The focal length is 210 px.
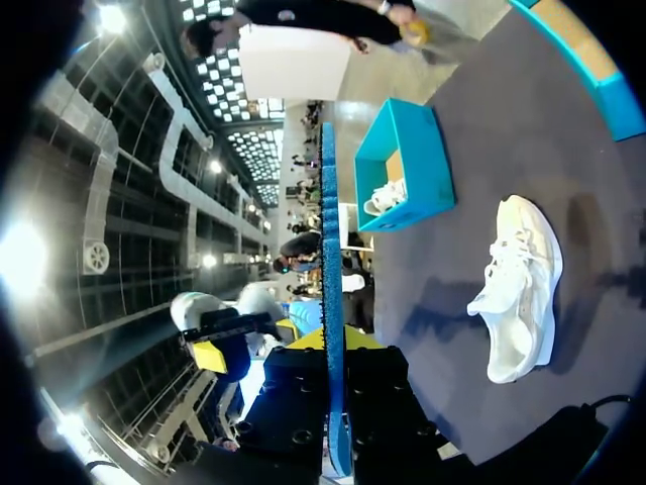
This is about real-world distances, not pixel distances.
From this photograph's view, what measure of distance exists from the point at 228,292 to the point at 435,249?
8.123 meters

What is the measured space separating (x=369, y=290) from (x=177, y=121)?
650.5 centimetres

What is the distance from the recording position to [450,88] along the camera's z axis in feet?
1.208

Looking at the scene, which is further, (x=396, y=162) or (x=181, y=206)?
(x=181, y=206)

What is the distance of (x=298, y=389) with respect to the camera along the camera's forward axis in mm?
65

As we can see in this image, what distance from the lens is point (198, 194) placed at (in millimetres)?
5840

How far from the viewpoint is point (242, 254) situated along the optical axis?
7.685 m

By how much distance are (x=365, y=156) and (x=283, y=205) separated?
23.310ft

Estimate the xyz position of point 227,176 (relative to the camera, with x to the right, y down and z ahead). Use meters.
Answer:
(-4.304, -2.829, 7.222)

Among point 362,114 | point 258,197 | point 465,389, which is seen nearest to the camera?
point 465,389

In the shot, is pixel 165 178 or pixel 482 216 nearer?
pixel 482 216

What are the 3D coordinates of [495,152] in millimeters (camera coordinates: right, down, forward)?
(308, -187, 297)

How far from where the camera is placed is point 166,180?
4093mm

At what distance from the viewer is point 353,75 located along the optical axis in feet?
11.715

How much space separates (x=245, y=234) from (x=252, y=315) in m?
8.306

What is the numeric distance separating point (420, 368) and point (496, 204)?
21.16 inches

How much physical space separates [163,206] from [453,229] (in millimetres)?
6235

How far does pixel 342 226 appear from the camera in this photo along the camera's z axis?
2001mm

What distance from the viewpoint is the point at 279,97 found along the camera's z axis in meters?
4.895

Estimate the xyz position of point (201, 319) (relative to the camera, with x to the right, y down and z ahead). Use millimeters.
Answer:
(-184, 97, 233)

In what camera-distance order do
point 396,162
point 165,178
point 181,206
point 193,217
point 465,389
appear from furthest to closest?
point 193,217 → point 181,206 → point 165,178 → point 396,162 → point 465,389

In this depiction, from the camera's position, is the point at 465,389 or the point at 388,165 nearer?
the point at 465,389

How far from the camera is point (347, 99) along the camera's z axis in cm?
413.1
